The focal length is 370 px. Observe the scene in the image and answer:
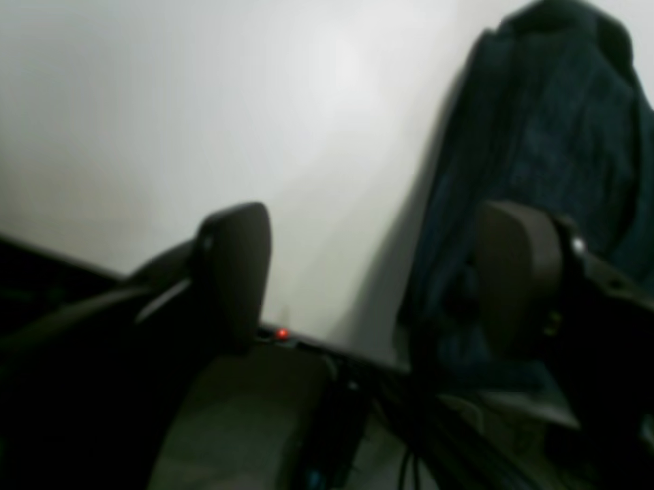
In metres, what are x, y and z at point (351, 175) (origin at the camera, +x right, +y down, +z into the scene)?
(0.011, -0.031, 0.166)

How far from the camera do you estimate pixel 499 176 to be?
162 mm

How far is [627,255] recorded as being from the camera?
5.80 inches

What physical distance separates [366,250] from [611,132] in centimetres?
13.5

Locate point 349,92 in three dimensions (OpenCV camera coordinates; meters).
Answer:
(0.010, -0.068, 0.166)

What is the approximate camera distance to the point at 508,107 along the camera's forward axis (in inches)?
6.45

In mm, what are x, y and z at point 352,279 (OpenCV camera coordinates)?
(12, 15, 165)

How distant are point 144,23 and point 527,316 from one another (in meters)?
0.170

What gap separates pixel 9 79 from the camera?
145 mm

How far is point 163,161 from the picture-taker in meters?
0.153

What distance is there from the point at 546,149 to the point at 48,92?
0.203m

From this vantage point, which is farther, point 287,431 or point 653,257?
point 287,431

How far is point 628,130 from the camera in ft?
0.543

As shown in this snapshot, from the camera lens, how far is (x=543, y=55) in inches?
6.43

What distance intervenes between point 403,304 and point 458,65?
0.120 metres

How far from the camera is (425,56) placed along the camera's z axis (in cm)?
17.3

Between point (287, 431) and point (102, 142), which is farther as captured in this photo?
point (287, 431)

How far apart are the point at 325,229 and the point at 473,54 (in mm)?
115

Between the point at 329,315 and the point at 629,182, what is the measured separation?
16.0cm

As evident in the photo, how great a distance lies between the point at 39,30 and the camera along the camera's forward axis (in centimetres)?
14.7

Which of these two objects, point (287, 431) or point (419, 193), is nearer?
point (419, 193)
